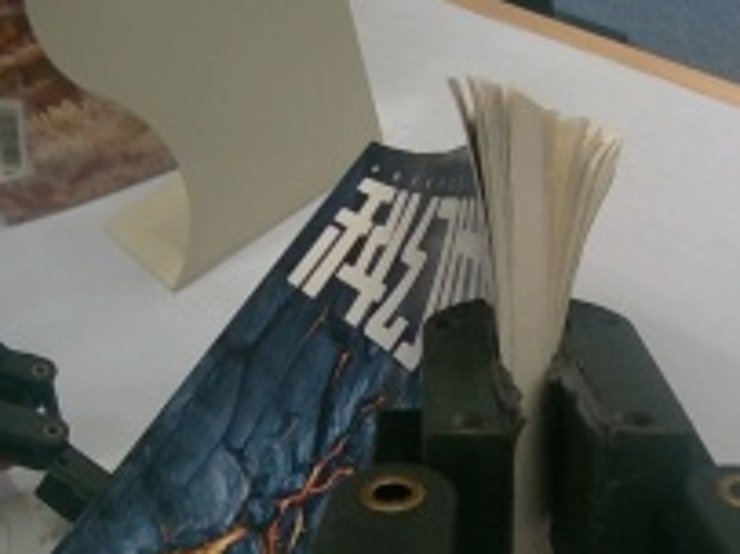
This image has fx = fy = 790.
**Question:** What's the range from the camera to the point at (x=202, y=151)? (in cm) Tell me briefly.
**Answer:** Close to 36.3cm.

**Question:** What's the distance between the point at (x=709, y=231) and the point at (x=734, y=326)? (in cm) Tell me briefly.
**Answer:** Close to 5.7cm.

**Question:** Measure the straight-line distance from the point at (x=202, y=151) to the point at (x=727, y=147). (in cm) Tell me briefly.
**Answer:** Close to 25.0cm.

**Question:** What's the range from the camera to the point at (x=195, y=333)? (in cm) Answer in a sentence.
**Answer:** The camera is 36.9cm from the point at (x=195, y=333).

**Question:** Can you tell me whether the point at (x=574, y=12) or the point at (x=734, y=326) is closer to the camera? Tell me briefly.
**Answer:** the point at (x=734, y=326)

**Question:** Which is closest to the camera between the point at (x=727, y=147) and the point at (x=71, y=67)? Answer in a sentence.
**Answer:** The point at (x=71, y=67) is closer.

**Question:** How far off is the point at (x=574, y=12) from the point at (x=195, y=333)? (in cm) Answer in a sentence.
**Answer:** It comes to 166.5cm.

**Question:** Estimate the camera's range to the point at (x=709, y=231). (in cm) Tell me briefly.
**Answer:** About 34.0cm.

